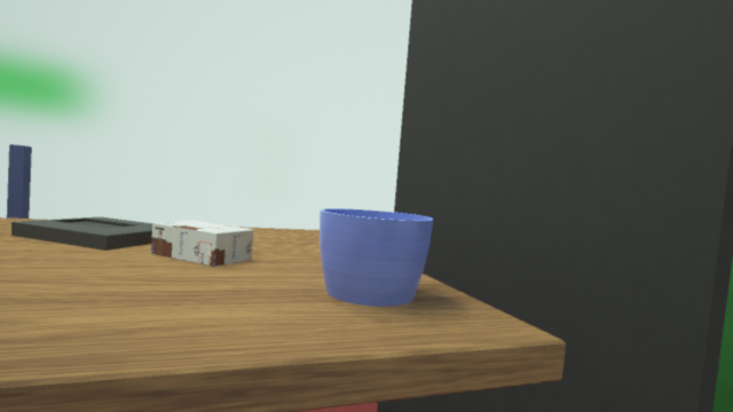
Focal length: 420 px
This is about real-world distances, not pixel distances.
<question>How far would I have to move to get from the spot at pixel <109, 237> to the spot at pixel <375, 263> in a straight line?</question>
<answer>Roughly 13.2 inches</answer>
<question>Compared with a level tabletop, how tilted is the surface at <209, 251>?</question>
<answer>Roughly 90 degrees</answer>
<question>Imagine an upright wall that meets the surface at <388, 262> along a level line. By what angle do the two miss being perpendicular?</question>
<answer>Roughly 81 degrees</answer>
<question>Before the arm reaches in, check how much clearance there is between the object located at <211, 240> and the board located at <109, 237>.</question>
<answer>Roughly 1.9 inches</answer>
